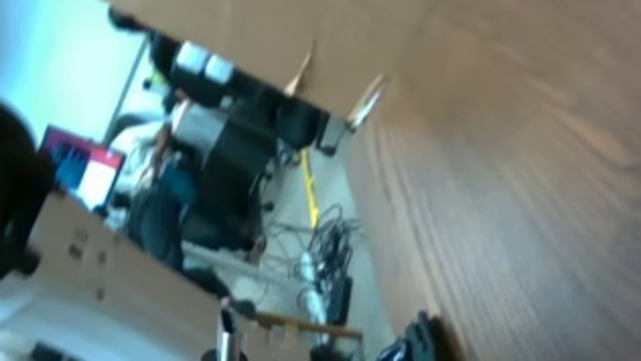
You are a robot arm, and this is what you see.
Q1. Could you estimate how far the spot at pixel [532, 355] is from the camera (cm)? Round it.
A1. Approximately 47 centimeters.

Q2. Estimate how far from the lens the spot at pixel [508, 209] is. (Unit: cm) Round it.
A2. Approximately 57 centimeters.

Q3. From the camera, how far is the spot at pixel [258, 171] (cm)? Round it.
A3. Approximately 366 centimeters.

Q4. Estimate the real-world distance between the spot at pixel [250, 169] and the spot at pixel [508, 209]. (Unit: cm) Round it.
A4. Approximately 314 centimeters.

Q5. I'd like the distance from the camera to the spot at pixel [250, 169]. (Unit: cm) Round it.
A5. Approximately 365 centimeters.

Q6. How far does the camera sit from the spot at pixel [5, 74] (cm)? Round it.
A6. Approximately 360 centimeters.

